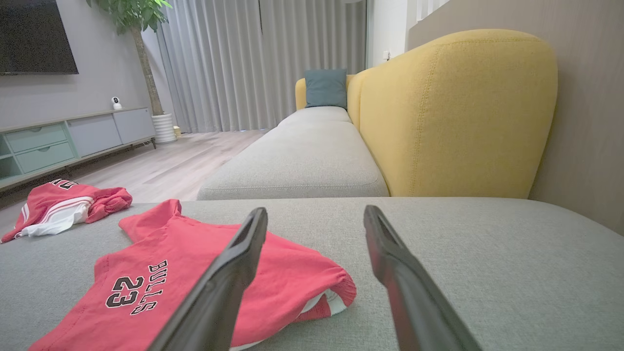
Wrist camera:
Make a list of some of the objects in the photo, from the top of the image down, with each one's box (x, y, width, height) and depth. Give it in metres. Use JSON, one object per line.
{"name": "gray curtain", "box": [160, 0, 206, 133], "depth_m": 3.475}
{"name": "yellow gray sofa", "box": [198, 30, 359, 170], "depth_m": 0.487}
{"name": "teal pillow", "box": [305, 69, 42, 41], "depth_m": 2.617}
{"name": "red and white clothing", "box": [0, 179, 132, 64], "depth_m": 0.445}
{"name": "red and white clothing", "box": [30, 200, 326, 151], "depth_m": 0.252}

